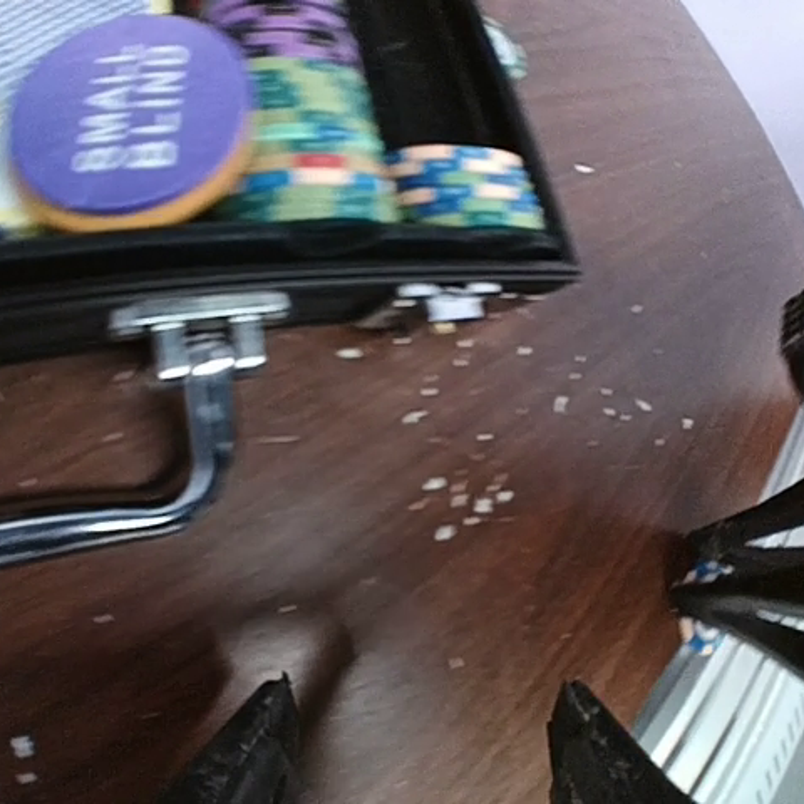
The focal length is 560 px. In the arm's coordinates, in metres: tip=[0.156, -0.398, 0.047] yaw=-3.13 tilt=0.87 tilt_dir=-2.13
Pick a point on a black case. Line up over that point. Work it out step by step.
Black case: pixel (19, 300)
Where the gripper would land: (340, 677)
Error right in the image ≈ -0.075 m
Error up in the image ≈ 0.063 m
Image right, in the arm's axes = (cos(yaw), sin(yaw)) = (cos(-3.13), sin(-3.13)) = (-1.000, -0.012)
Image up, in the arm's axes = (-sin(yaw), cos(yaw)) = (0.012, -1.000)
Move = error right × image right + error up × image up = -0.075 × (-1.000, -0.012) + 0.063 × (0.012, -1.000) = (0.076, -0.062) m
Target = tip + move = (0.156, -0.398) + (0.076, -0.062) = (0.232, -0.460) m
Length of the move = √(0.076² + (-0.062)²) = 0.098 m
Lined up already (within 0.02 m)? 0.098 ≥ 0.02, so no
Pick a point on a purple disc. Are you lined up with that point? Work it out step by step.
Purple disc: pixel (133, 109)
Where the gripper would land: (340, 677)
Error right in the image ≈ -0.066 m
Error up in the image ≈ 0.099 m
Image right, in the arm's axes = (cos(yaw), sin(yaw)) = (cos(-3.13), sin(-3.13)) = (-1.000, -0.012)
Image up, in the arm's axes = (-sin(yaw), cos(yaw)) = (0.012, -1.000)
Move = error right × image right + error up × image up = -0.066 × (-1.000, -0.012) + 0.099 × (0.012, -1.000) = (0.067, -0.098) m
Target = tip + move = (0.156, -0.398) + (0.067, -0.098) = (0.223, -0.496) m
Length of the move = √(0.067² + (-0.098)²) = 0.119 m
Lined up (within 0.02 m)? 0.119 ≥ 0.02, so no
